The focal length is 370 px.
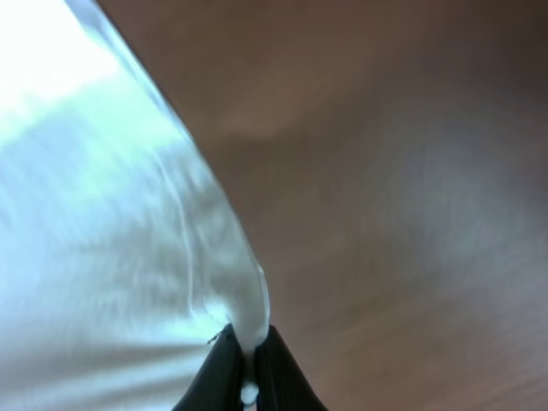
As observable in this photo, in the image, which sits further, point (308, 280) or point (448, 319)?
point (448, 319)

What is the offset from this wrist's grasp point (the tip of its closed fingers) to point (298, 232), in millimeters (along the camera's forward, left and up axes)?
(163, -22, 16)

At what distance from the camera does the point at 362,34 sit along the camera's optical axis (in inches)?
8.51

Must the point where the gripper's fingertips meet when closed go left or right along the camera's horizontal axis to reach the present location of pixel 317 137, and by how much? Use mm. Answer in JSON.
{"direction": "right", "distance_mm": 32}

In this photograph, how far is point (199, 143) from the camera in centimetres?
23.1

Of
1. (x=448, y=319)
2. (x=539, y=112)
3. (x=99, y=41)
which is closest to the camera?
(x=99, y=41)

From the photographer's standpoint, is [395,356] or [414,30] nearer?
[414,30]

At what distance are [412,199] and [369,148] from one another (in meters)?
0.048

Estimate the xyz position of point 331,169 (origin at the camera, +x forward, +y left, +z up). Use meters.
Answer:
(0.244, -0.037, 0.023)

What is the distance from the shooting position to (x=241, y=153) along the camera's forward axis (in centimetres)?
23.5

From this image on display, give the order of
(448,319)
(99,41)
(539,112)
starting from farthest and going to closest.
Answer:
1. (448,319)
2. (539,112)
3. (99,41)

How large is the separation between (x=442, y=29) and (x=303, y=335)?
0.228m

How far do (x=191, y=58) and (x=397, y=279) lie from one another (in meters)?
0.208

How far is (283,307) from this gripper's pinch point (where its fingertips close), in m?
0.190

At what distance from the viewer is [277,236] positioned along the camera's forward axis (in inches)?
10.16

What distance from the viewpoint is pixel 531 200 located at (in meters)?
0.263

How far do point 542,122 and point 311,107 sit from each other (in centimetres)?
15.0

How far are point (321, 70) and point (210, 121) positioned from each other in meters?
0.073

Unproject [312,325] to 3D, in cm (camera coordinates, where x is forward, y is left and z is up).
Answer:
(28.7, -2.9, -9.3)

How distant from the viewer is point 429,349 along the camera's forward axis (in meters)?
0.304

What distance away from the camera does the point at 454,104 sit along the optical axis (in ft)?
0.770

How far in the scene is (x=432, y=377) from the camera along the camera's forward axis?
1.033 ft

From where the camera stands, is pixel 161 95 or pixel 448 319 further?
pixel 448 319

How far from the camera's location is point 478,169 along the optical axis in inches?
9.90

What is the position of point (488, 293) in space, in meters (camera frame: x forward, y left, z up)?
(0.288, -0.162, -0.067)

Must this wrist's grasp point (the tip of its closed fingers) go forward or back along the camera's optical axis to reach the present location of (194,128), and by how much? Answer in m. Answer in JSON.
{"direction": "forward", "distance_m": 0.133}
